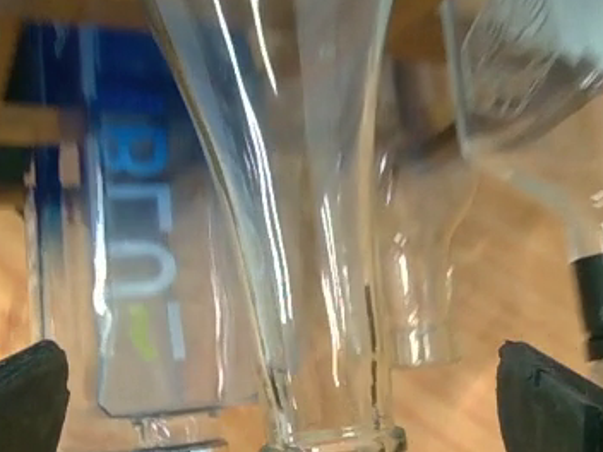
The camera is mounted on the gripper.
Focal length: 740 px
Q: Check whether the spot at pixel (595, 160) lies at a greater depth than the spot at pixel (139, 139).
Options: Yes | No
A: No
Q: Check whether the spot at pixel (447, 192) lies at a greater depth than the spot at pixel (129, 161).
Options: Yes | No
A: Yes
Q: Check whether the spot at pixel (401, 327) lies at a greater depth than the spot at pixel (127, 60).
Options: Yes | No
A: Yes
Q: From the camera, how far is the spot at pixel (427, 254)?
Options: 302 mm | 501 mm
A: 302 mm
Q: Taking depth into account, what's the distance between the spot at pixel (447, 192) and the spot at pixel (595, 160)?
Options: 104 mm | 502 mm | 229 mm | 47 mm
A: 104 mm
